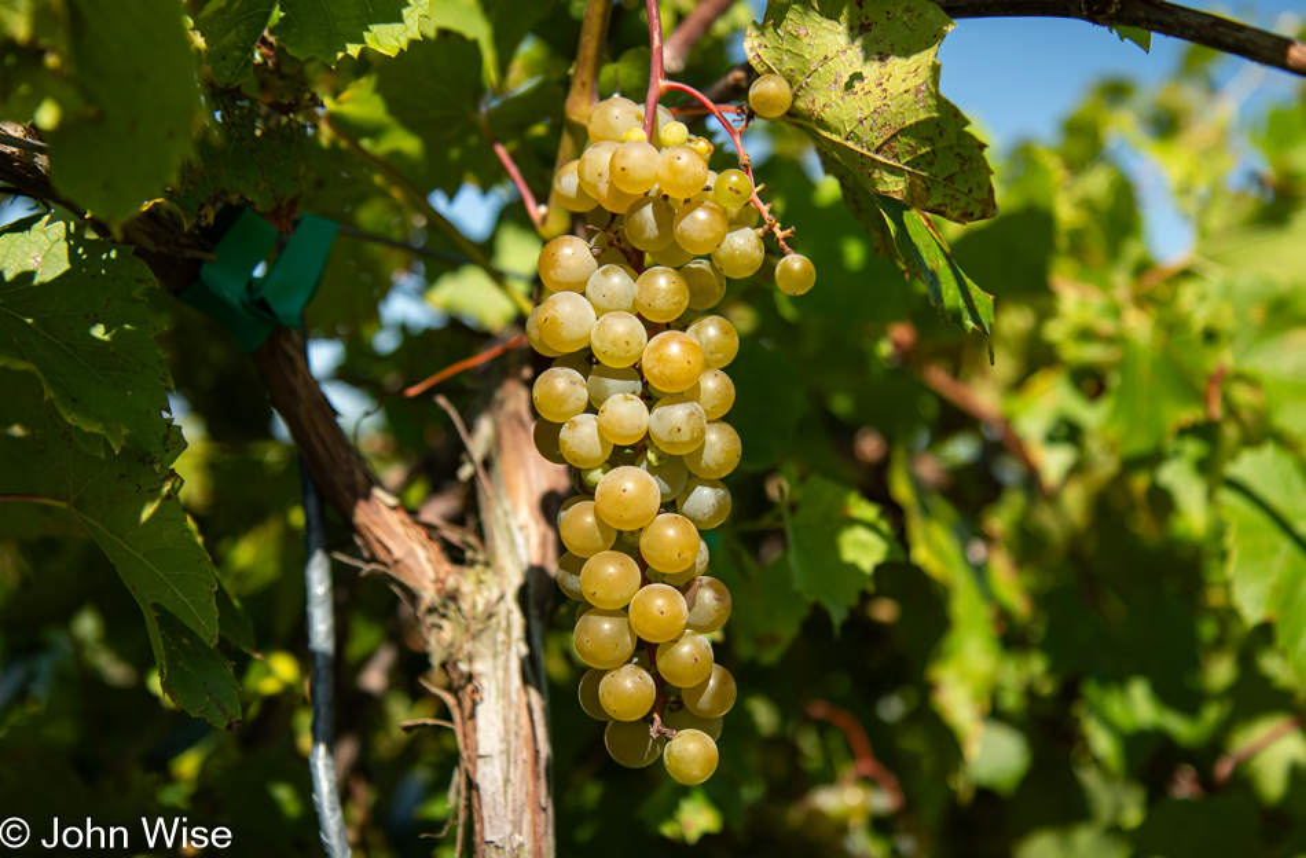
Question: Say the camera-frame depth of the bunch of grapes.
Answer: 24.5 cm

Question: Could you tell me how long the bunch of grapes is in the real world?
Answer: 16.5 cm

